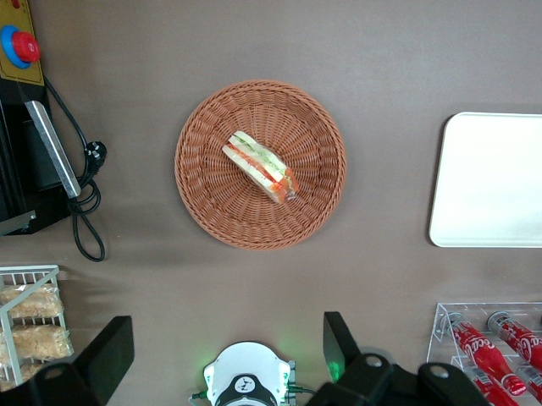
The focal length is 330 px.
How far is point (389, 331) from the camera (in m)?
0.719
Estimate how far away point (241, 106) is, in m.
0.572
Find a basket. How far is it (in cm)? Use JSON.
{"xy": [212, 207], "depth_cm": 60.7}
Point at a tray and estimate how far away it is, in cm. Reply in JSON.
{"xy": [491, 181], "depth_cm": 64.0}
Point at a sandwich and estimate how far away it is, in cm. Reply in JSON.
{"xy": [261, 166], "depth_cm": 51.2}
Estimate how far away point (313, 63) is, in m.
0.575
